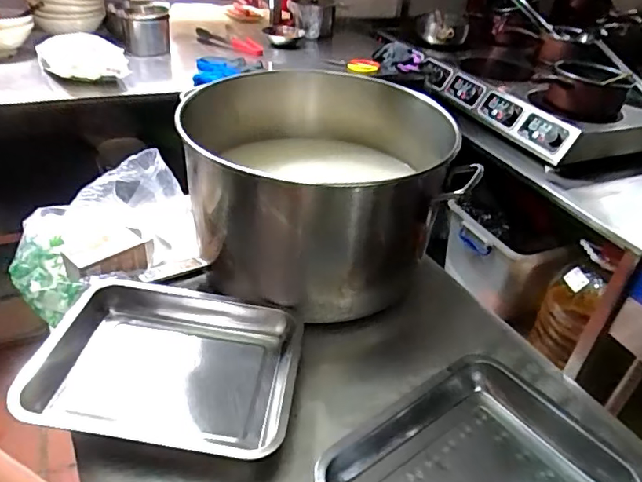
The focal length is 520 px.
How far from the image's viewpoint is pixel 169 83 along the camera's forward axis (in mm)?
1498

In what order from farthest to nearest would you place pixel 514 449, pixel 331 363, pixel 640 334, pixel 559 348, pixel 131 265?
1. pixel 640 334
2. pixel 559 348
3. pixel 131 265
4. pixel 331 363
5. pixel 514 449

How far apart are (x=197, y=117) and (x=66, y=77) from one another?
27.63 inches

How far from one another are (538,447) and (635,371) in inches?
37.54

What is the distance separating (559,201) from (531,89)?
49.4cm

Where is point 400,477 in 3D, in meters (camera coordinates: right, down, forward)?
(0.087, 0.259, 0.570)

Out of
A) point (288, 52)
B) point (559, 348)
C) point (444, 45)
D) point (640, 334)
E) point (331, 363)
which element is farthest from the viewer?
point (444, 45)

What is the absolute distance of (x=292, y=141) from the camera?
1.00 metres

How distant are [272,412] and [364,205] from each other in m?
0.28

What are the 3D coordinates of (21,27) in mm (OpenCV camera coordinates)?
(-888, -634, 1542)

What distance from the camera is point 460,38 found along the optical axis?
220.7 cm

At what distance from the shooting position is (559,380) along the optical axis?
0.70m

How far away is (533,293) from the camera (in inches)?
73.19

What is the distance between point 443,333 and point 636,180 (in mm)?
1221

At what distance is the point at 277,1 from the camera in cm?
217.9

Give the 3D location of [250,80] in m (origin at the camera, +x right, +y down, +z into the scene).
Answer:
(-0.122, -0.279, 0.905)

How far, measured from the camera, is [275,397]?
64.6 centimetres

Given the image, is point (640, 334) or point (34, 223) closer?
point (34, 223)

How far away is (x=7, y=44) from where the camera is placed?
1.54 m

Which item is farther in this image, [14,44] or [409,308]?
[14,44]

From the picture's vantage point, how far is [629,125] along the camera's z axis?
159.4 cm

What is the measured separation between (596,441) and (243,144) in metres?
0.72

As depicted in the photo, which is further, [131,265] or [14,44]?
[14,44]
